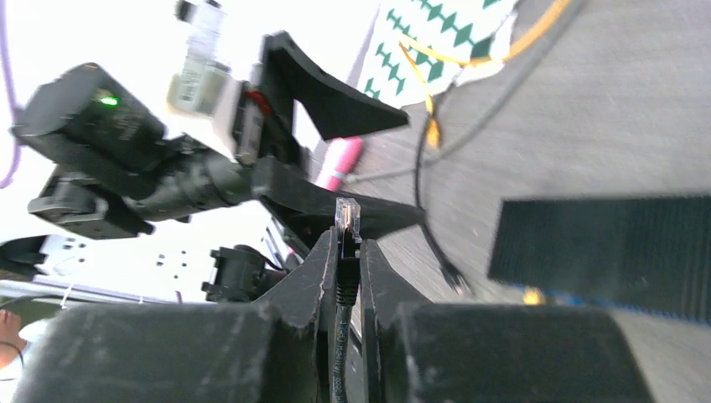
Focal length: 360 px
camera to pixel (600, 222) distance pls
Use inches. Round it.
Somewhere near 9 in.
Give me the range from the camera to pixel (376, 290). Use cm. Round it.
I'd say 9 cm.
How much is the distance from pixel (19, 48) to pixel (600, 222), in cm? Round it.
Best guess: 84 cm.
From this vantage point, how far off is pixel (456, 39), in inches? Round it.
That's 18 in.
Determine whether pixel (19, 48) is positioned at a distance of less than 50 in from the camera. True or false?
true
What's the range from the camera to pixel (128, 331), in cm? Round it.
It's roughly 3 cm from the lens.
